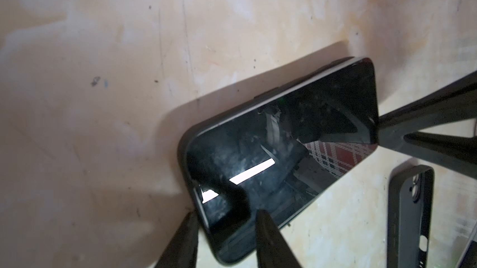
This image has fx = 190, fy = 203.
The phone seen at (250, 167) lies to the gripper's right.
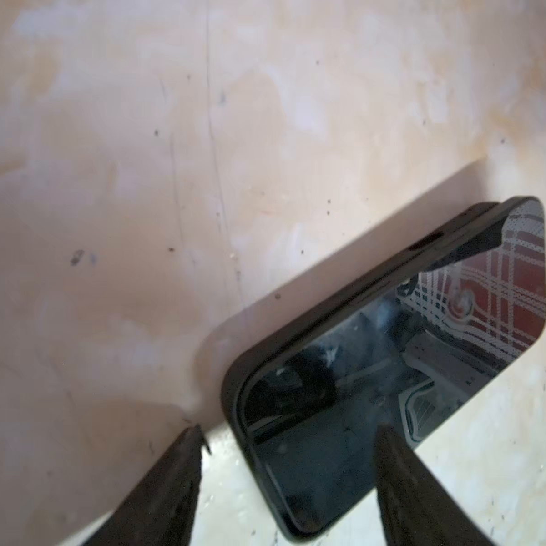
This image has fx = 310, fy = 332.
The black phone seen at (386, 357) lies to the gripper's right.
